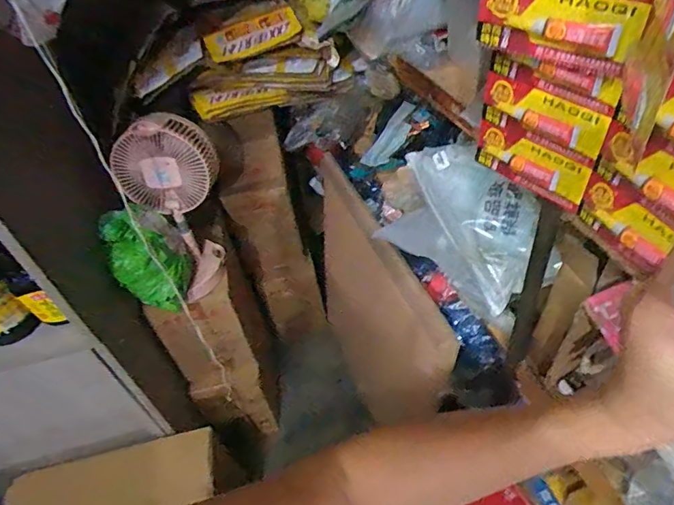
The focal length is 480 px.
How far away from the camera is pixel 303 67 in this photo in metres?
1.071

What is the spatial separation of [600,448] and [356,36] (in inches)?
26.92

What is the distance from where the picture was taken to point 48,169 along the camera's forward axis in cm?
83.2

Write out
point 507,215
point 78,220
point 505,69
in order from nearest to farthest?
1. point 505,69
2. point 507,215
3. point 78,220

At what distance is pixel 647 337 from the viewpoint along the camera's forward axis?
240 mm

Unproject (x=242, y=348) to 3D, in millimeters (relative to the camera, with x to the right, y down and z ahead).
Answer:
(-239, 244, 1237)

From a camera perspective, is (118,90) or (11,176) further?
(118,90)

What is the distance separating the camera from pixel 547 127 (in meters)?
0.399

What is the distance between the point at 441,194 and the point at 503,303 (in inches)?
7.80

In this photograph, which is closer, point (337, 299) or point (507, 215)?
point (507, 215)

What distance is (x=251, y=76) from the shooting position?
1083mm

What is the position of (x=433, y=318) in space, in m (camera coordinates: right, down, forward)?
(0.174, 0.119, 0.851)

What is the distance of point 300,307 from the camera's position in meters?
1.658

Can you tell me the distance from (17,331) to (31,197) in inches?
9.82

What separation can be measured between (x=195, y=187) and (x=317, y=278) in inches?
27.07

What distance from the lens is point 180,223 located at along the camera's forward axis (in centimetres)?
110.7

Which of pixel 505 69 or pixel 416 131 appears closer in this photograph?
pixel 505 69

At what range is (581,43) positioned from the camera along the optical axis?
1.082 feet

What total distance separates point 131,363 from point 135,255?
363mm

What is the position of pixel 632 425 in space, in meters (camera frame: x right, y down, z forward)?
(0.162, 0.095, 0.251)

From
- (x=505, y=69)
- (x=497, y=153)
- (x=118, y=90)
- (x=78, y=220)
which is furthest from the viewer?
(x=118, y=90)

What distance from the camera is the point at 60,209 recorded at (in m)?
0.912

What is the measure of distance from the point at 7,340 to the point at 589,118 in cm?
101.3
